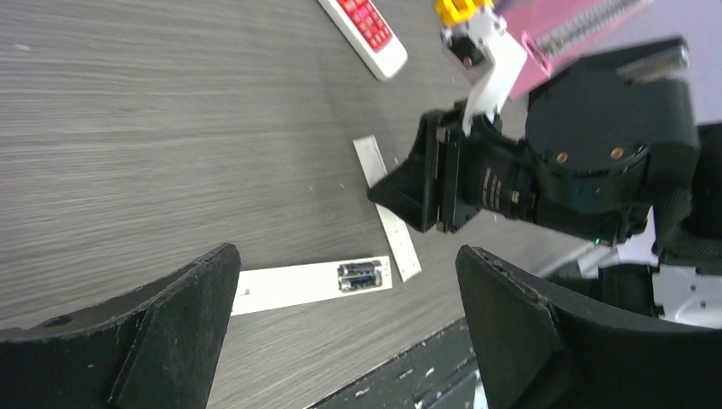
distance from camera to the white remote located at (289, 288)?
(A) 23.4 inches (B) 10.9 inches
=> B
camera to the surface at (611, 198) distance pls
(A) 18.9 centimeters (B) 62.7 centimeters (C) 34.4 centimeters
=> A
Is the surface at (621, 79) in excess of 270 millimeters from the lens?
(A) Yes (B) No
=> B
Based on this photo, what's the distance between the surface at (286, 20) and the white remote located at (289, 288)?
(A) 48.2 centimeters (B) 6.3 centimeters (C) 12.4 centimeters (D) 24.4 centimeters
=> D
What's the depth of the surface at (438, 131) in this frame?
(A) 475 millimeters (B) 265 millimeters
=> B
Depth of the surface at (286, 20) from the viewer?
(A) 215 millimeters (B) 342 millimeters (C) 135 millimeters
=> B
